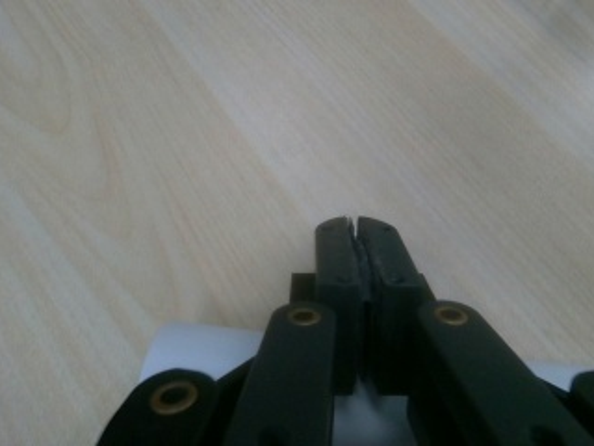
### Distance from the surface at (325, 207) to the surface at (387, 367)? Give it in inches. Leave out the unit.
2.3

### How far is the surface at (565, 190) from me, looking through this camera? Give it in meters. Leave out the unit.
0.121

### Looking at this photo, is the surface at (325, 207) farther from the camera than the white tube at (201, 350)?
yes

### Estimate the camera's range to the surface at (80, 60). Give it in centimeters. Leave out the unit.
14.4

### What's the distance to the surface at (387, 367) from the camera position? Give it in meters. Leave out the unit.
0.075

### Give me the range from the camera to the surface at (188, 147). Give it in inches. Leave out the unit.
5.1

